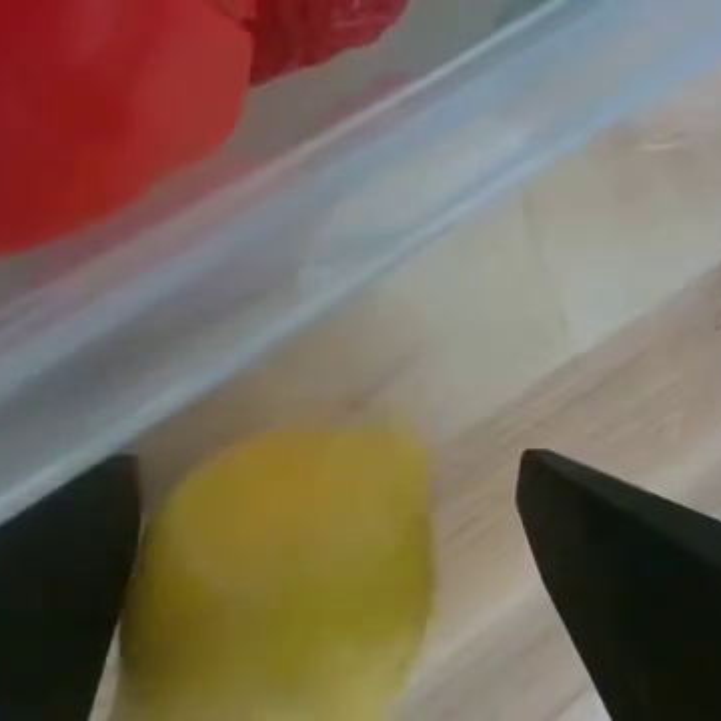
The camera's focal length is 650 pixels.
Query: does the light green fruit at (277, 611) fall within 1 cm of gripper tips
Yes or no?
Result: no
